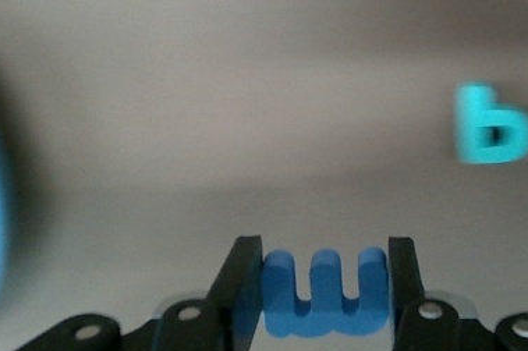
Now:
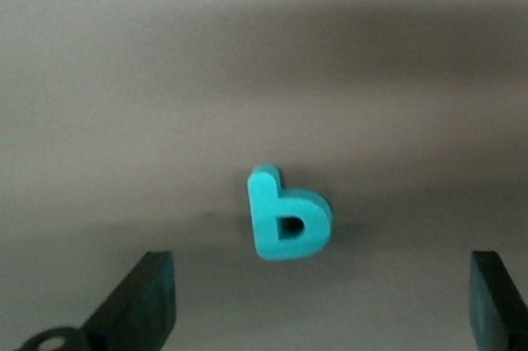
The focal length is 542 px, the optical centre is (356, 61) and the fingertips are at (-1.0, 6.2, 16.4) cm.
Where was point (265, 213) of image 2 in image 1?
[478, 122]
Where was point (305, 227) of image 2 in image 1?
[515, 134]
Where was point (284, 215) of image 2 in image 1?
[494, 124]
